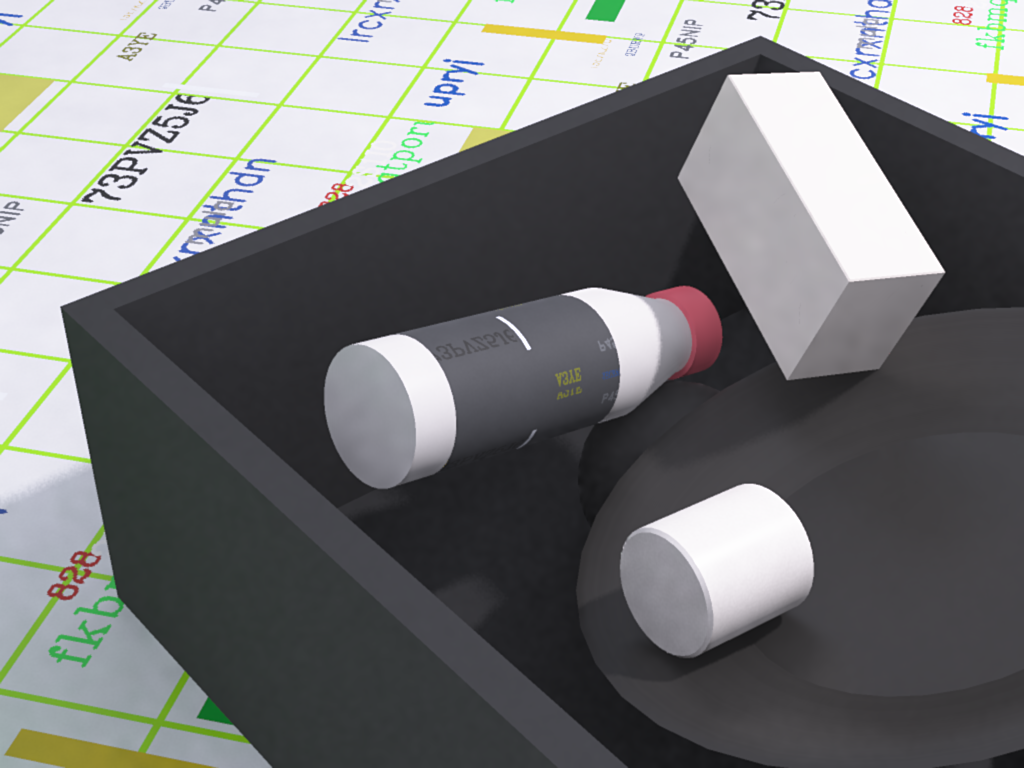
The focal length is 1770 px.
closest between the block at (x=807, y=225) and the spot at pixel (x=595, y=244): the block at (x=807, y=225)
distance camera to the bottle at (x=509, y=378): 52.5 cm
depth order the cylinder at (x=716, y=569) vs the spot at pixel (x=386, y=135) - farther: the spot at pixel (x=386, y=135)
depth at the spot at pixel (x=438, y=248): 61.6 cm
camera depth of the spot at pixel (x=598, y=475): 58.3 cm
